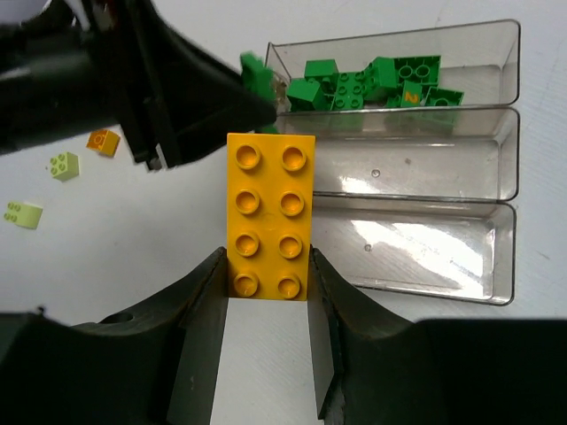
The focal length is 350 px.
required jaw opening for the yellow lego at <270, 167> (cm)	3
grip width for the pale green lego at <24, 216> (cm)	3
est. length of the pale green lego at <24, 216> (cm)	5
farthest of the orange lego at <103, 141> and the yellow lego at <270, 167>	orange lego
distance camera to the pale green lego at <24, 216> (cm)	51
